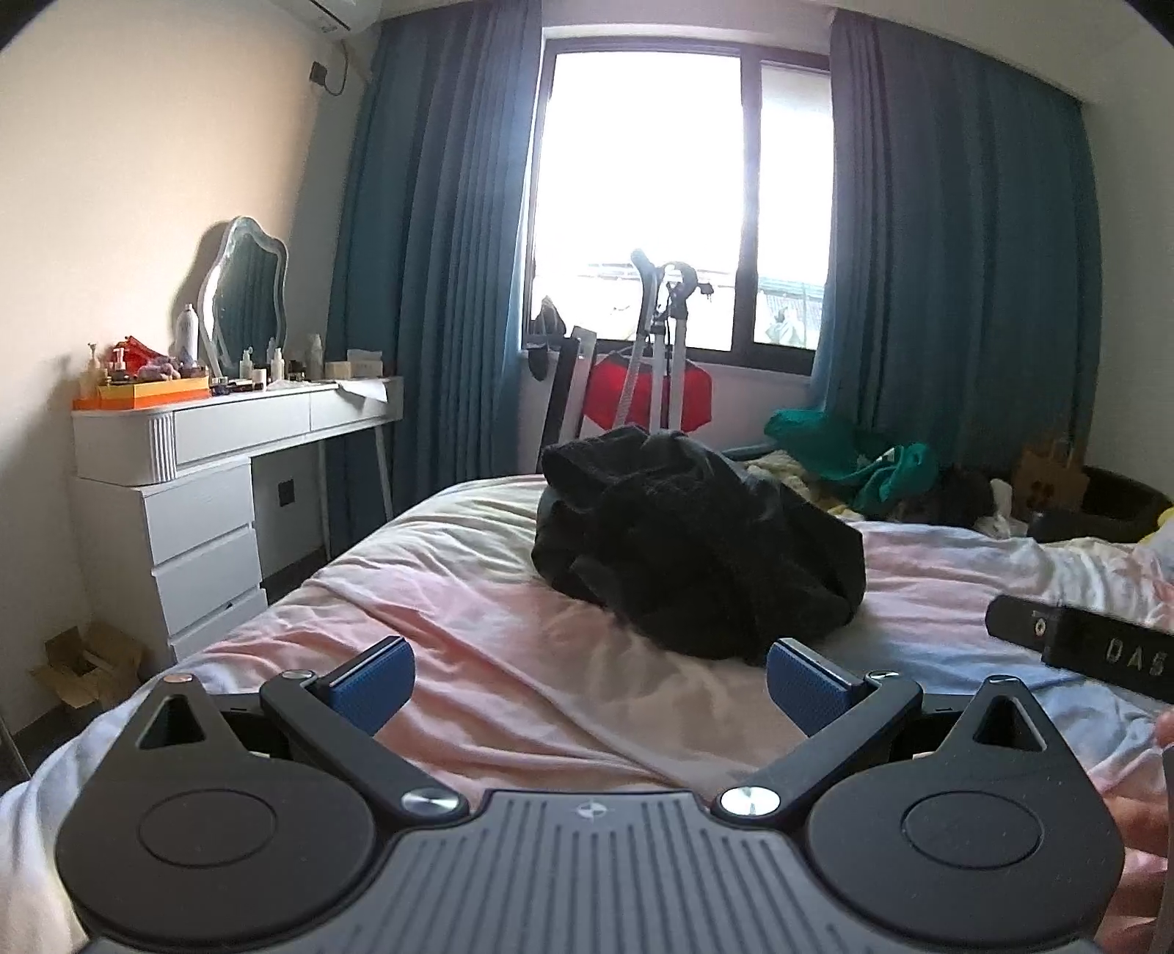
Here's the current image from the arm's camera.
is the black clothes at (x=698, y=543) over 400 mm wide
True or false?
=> False.
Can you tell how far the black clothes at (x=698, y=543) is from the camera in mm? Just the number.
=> 484
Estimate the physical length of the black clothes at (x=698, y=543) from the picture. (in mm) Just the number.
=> 345
